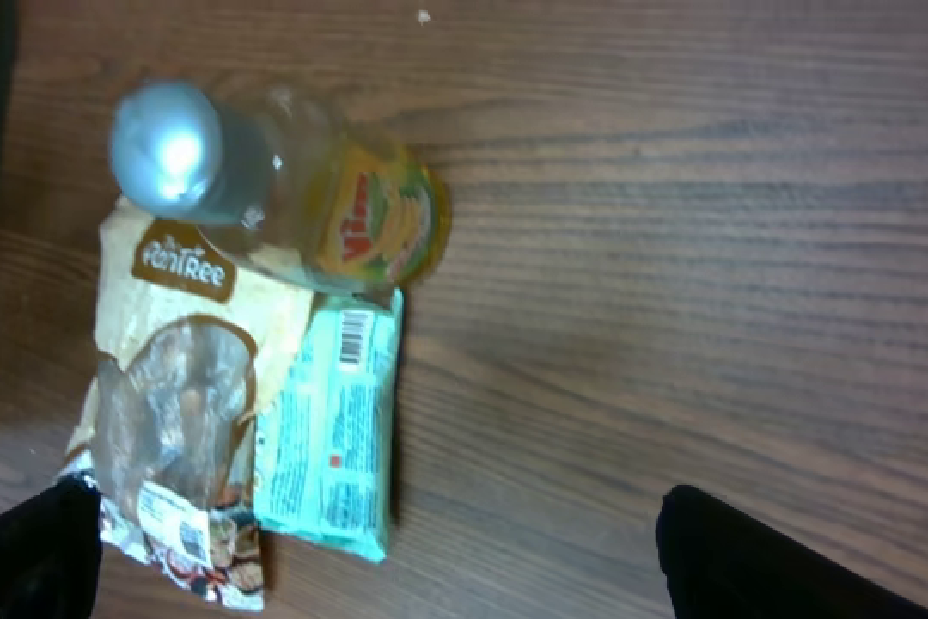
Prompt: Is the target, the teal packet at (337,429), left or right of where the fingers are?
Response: left

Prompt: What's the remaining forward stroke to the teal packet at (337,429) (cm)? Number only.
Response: 14.5

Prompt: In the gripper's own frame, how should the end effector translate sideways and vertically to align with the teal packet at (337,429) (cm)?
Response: left: 2.7, down: 9.2

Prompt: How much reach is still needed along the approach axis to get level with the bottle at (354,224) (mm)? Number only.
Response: 100

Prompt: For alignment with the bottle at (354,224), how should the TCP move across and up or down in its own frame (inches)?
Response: left: 0.5, up: 0.8

